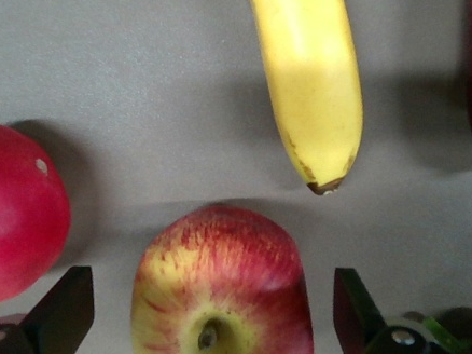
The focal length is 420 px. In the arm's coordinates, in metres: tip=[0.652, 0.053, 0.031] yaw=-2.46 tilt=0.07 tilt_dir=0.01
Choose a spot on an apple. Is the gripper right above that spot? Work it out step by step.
Apple: at (220, 312)
Where the gripper would land: (213, 292)
Offset right in the image ~ 0.005 m
Offset up in the image ~ 0.003 m
Image right, in the arm's axes = (cos(yaw), sin(yaw)) = (cos(-2.46), sin(-2.46)) = (-0.777, -0.630)
Image up, in the arm's axes = (-sin(yaw), cos(yaw)) = (0.630, -0.777)
Move = offset right * image right + offset up * image up = 0.005 * (-0.777, -0.630) + 0.003 * (0.630, -0.777) = (-0.002, -0.005) m
Goal = tip + move = (0.652, 0.053) + (-0.002, -0.005) = (0.650, 0.048) m
Distance to move = sqrt((-0.002)**2 + (-0.005)**2) = 0.005 m
Lined up (within 0.02 m)? 0.005 < 0.02, so yes
